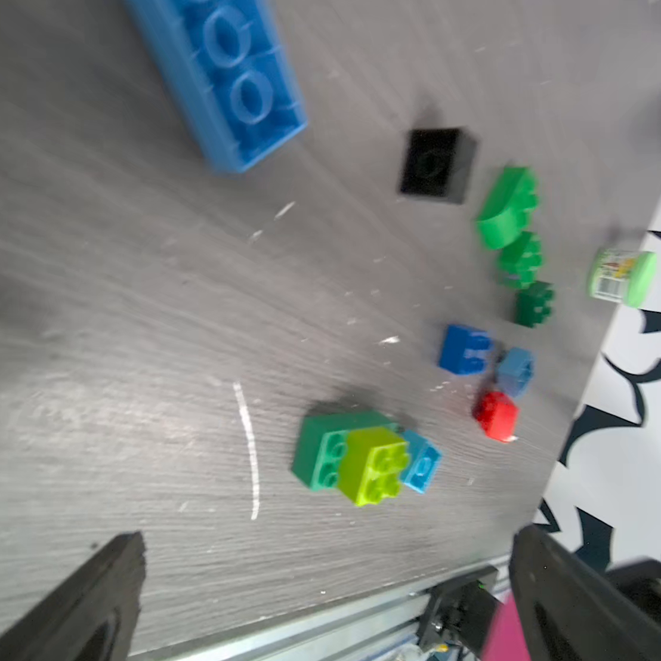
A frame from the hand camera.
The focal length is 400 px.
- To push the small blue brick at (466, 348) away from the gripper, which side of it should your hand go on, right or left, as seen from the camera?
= left
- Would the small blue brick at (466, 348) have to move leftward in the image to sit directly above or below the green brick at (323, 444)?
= yes
